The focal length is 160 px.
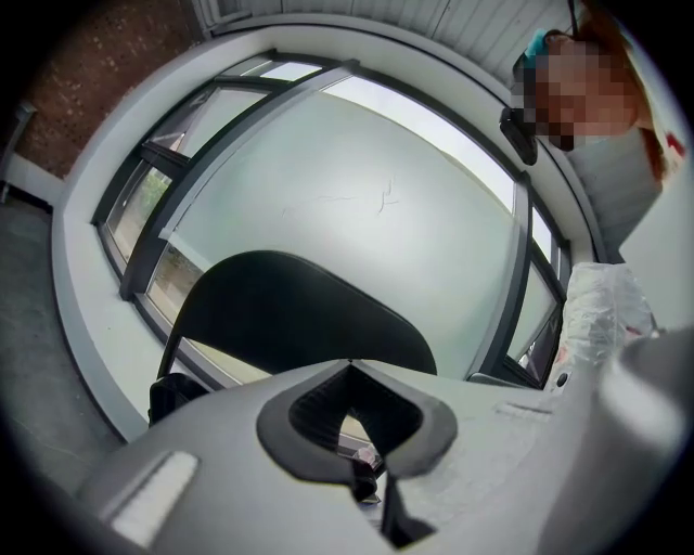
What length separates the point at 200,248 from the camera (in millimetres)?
543

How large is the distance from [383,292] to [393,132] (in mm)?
853

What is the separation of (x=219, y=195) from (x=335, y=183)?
0.523 metres

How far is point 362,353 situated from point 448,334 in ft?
1.953

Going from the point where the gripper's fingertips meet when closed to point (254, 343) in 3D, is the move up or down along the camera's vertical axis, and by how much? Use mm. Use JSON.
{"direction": "down", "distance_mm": 38}

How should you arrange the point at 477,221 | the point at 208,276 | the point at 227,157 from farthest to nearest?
the point at 477,221
the point at 227,157
the point at 208,276

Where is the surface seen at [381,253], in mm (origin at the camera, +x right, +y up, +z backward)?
(129, 92, -621)

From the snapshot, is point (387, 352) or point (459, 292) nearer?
point (387, 352)

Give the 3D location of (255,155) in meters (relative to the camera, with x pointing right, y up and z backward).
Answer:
(-0.438, 0.577, -0.610)

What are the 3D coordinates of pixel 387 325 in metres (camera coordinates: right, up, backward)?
(0.056, -0.069, -0.223)

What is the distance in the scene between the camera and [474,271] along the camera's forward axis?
0.663 metres

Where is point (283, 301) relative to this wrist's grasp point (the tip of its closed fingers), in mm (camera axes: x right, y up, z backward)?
(-93, 20, -97)

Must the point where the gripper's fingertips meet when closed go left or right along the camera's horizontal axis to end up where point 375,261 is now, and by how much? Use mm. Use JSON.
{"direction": "right", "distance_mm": 99}

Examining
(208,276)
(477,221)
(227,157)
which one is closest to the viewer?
(208,276)

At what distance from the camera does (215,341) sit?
189mm

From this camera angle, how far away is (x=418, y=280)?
62.7 centimetres

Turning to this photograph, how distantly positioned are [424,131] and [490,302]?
3.406 feet

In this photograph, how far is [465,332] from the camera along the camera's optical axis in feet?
2.072

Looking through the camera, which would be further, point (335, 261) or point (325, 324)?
point (335, 261)

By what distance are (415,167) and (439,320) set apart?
72.9 cm

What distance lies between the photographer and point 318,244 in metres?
0.598

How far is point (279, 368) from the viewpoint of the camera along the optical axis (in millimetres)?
203

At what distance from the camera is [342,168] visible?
25.32 inches

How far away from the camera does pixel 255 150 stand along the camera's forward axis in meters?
0.613

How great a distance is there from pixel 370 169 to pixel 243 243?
0.624 m

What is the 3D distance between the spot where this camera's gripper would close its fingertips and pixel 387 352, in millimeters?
134

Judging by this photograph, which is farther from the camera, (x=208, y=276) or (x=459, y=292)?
(x=459, y=292)
